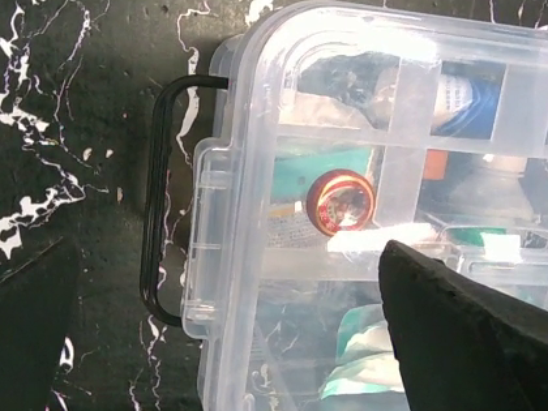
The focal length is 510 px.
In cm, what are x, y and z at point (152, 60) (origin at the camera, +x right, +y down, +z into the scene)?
(-6.5, -7.7, 26.6)

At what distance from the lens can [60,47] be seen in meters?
0.253

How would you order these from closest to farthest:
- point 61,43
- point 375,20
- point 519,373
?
point 519,373 < point 375,20 < point 61,43

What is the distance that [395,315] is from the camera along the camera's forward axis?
0.449 ft

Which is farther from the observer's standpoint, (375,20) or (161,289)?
(161,289)

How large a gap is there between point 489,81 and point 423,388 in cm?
10.7

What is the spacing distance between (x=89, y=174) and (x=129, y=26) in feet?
0.270

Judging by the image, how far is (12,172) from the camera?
0.867ft

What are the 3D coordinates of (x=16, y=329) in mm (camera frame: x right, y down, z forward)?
(-54, 26, 104)

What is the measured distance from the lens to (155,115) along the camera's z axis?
27.4 centimetres

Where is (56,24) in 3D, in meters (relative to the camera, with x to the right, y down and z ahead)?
(-0.111, -0.093, 0.249)

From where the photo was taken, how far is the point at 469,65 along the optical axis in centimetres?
17.1

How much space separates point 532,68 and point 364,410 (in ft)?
0.464

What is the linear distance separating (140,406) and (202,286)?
0.601 feet

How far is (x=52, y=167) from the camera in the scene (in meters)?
0.269

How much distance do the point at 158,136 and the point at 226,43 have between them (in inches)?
2.46

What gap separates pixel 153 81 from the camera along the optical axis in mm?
269

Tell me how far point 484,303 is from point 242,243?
0.295 ft

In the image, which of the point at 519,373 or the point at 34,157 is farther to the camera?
the point at 34,157

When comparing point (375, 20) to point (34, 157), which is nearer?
point (375, 20)

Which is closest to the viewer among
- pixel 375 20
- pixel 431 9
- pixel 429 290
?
pixel 429 290

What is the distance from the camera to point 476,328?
3.65 inches

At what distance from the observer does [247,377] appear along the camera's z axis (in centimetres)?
18.6
